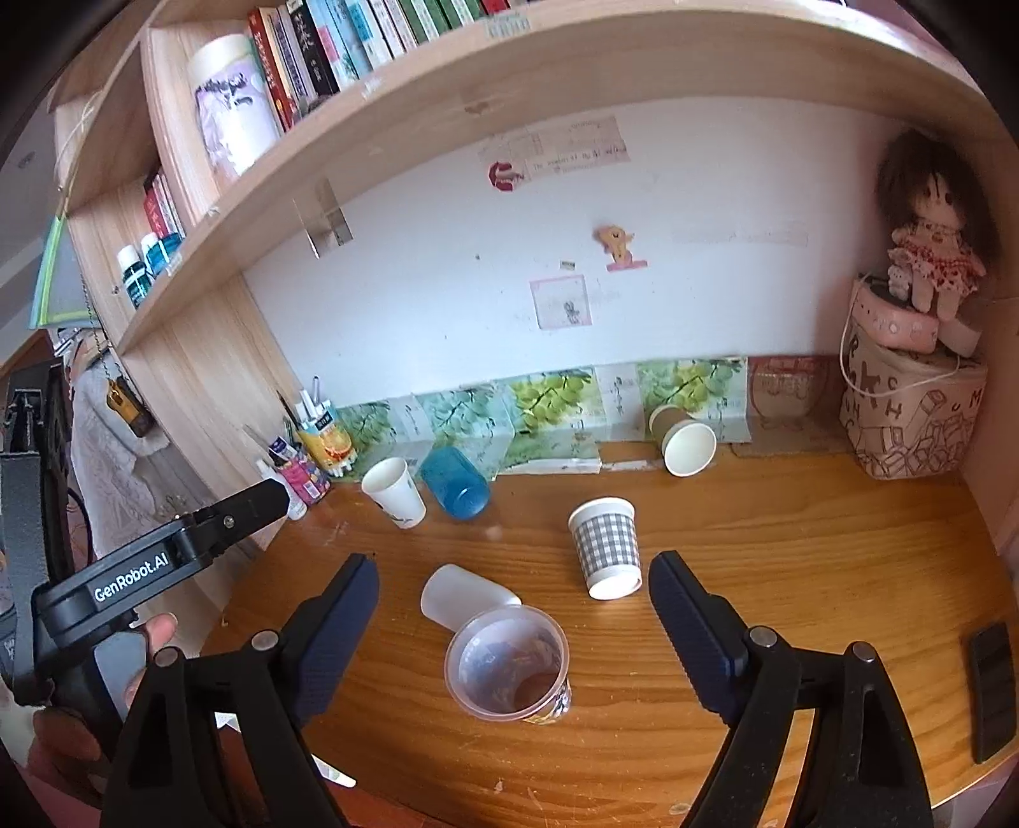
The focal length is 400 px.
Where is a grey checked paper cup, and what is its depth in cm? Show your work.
Location: (603, 527)
Opposite edges: (579, 557), (636, 539)
Size in pixels = √((636 − 579)² + (557 − 539)²) = 60 px
Physical size ≈ 5.8 cm
Distance = focal length × physical size / size in pixels = 400 × 5.8 / 60 = 38.7 cm
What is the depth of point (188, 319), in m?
0.47
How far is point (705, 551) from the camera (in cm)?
37.9
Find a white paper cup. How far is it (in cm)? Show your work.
Location: (387, 481)
Opposite edges: (378, 463), (406, 528)
Size in pixels = √((406 − 378)² + (528 − 463)²) = 71 px
Physical size ≈ 10.3 cm
Distance = focal length × physical size / size in pixels = 400 × 10.3 / 71 = 58.0 cm
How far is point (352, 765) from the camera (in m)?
0.28
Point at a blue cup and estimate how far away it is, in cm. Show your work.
Location: (454, 481)
Opposite edges: (436, 498), (473, 466)
Size in pixels = √((473 − 436)² + (498 − 466)²) = 49 px
Physical size ≈ 6.7 cm
Distance = focal length × physical size / size in pixels = 400 × 6.7 / 49 = 54.7 cm
